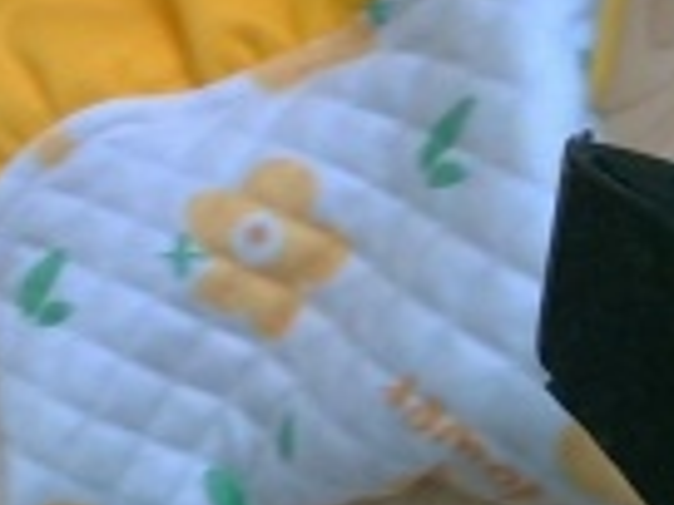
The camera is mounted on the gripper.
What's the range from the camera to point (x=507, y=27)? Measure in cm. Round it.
Around 17 cm.
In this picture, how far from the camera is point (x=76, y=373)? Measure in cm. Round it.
It's about 19 cm away.
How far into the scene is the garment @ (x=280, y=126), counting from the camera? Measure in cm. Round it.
Estimated at 19 cm.
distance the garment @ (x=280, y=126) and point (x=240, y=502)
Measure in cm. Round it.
Just about 7 cm.
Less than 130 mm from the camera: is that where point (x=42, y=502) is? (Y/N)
N.
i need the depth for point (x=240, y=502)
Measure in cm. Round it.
Roughly 19 cm from the viewpoint.
